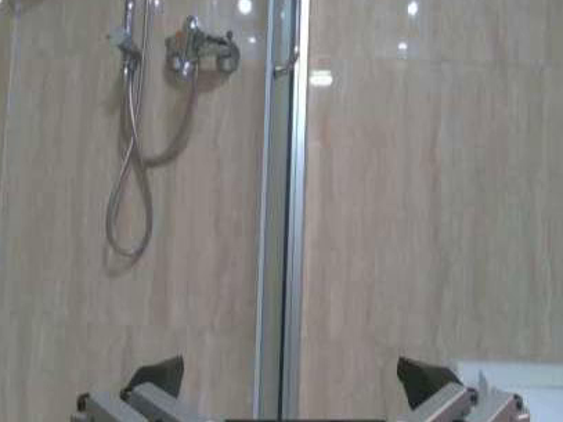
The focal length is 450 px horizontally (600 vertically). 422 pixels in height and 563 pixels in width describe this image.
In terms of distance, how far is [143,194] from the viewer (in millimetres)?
1233

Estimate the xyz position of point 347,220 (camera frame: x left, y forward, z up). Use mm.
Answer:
(-178, 1225, -19)

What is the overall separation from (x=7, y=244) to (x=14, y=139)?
22.5 centimetres

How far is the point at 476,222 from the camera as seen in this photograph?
1.216 m

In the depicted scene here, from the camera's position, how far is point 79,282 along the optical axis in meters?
1.213

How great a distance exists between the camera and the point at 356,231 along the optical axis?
48.11 inches

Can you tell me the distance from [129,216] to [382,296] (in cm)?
70.9

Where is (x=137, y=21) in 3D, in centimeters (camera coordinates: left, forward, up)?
(41.2, 127.2, 40.6)

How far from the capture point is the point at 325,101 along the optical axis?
1.257 m

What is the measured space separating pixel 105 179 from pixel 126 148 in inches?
3.38

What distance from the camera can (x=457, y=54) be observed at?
125.8cm

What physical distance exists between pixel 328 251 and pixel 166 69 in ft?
1.945

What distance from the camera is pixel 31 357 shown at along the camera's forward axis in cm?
119.6

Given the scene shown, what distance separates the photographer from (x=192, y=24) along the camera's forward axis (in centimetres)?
116.5

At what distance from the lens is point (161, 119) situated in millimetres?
1251

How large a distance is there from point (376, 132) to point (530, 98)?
0.424 meters

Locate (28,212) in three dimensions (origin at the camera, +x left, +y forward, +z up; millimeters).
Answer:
(713, 1234, -3)

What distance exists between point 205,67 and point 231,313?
51.8 centimetres
